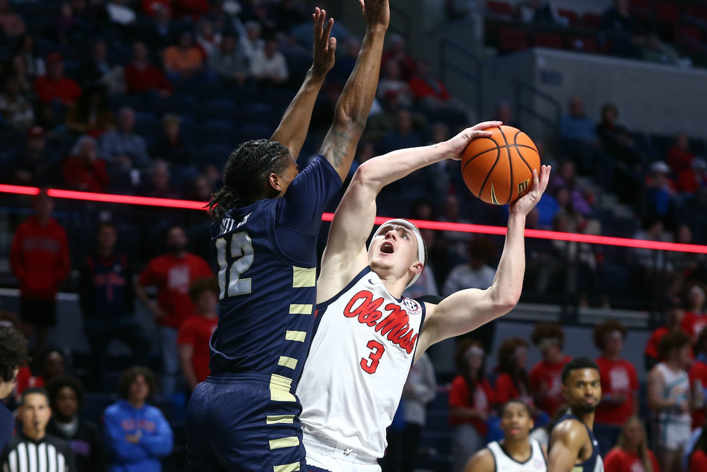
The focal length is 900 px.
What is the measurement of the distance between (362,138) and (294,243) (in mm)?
9294

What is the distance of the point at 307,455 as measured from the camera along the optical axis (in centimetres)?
369

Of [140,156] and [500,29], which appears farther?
[500,29]

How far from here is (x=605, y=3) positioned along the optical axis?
1994 centimetres

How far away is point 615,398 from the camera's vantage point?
30.1 feet

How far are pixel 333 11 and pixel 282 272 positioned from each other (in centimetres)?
1595

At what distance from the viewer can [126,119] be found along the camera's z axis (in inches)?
406

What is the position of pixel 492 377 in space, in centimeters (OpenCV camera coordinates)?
(156, 159, 1015)

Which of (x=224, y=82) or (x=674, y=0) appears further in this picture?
(x=674, y=0)

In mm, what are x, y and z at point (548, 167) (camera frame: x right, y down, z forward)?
(884, -311, 4098)

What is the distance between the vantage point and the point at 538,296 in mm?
11631

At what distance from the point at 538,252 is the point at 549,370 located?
2.74 metres

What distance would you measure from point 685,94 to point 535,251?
7.65 metres

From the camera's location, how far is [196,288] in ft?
27.0

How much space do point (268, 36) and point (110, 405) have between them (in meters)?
7.78

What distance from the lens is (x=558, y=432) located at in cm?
603

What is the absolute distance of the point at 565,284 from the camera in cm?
1179

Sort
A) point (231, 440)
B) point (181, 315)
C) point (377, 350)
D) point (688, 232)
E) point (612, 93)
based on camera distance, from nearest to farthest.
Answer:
1. point (231, 440)
2. point (377, 350)
3. point (181, 315)
4. point (688, 232)
5. point (612, 93)

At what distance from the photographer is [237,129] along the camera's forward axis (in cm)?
1227

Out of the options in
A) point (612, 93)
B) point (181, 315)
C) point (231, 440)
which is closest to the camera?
point (231, 440)

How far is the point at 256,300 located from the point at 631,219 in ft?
36.3

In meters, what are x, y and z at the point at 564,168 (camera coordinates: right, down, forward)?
(3.10, -0.99, 13.26)

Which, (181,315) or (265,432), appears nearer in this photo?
(265,432)
